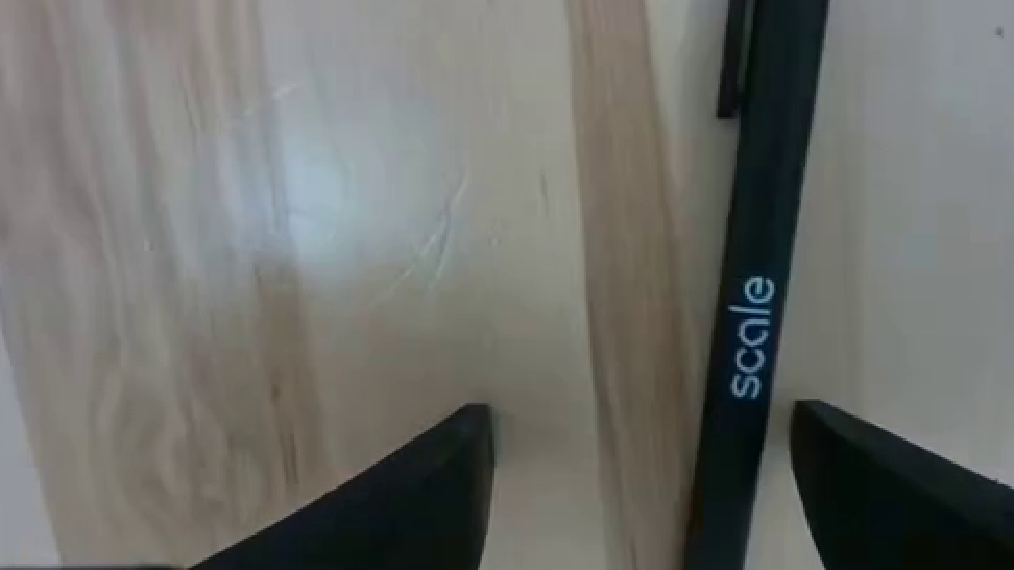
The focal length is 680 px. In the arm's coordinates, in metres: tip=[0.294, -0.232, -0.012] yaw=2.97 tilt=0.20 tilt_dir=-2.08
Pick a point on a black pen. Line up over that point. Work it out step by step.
Black pen: pixel (775, 99)
Spot straight below the gripper: (638, 434)
Gap right in the picture ≈ 0.016 m
Gap up in the picture ≈ 0.052 m
Picture right, in the arm's axes = (cos(yaw), sin(yaw)) = (cos(2.97), sin(2.97)) = (-0.985, 0.171)
Picture up, in the arm's axes = (-sin(yaw), cos(yaw)) = (-0.171, -0.985)
Move = gap right · picture right + gap up · picture up = 0.016 · (-0.985, 0.171) + 0.052 · (-0.171, -0.985) = (-0.025, -0.048) m
New position = tip + move = (0.294, -0.232) + (-0.025, -0.048) = (0.269, -0.280) m
Distance to move = √((-0.025)² + (-0.048)²) = 0.054 m
Already lined up (within 0.02 m)? 0.054 ≥ 0.02, so no
